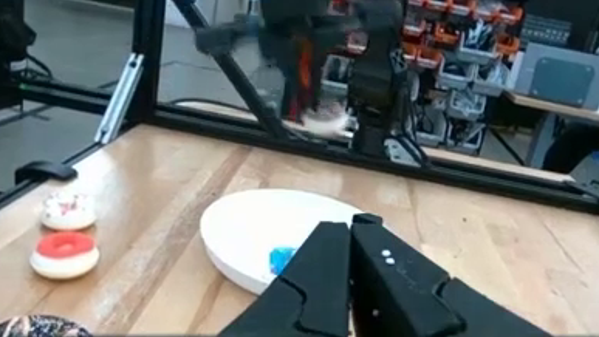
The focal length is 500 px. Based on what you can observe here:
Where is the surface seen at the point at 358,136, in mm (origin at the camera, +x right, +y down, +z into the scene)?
(89, -49, 761)

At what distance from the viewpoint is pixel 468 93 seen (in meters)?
2.132

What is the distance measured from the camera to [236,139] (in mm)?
763

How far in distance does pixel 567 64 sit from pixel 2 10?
2116 millimetres

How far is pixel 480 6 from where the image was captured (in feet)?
6.860

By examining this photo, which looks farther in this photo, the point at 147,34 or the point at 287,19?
the point at 147,34

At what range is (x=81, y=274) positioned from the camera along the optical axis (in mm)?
399

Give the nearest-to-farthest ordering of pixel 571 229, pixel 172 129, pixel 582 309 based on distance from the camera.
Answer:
pixel 582 309 → pixel 571 229 → pixel 172 129

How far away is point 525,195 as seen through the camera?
74.3cm

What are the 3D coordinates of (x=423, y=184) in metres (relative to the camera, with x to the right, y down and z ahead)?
(0.180, 0.023, 0.729)

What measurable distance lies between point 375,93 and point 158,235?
1.227 ft

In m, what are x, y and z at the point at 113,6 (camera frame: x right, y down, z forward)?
(-1.655, -1.440, 4.369)

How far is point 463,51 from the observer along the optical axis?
6.984ft

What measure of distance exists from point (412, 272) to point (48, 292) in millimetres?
373

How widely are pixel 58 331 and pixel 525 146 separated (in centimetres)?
283.8

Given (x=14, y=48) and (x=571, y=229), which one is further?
(x=14, y=48)

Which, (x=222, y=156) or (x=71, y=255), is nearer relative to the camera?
(x=71, y=255)

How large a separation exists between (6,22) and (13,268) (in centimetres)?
50.1

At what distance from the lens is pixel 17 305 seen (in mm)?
360

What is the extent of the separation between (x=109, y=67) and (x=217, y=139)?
2.706m

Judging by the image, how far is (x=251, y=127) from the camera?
796 millimetres

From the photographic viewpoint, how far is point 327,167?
72.9cm

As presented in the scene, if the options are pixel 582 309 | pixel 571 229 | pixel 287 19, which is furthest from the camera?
pixel 571 229
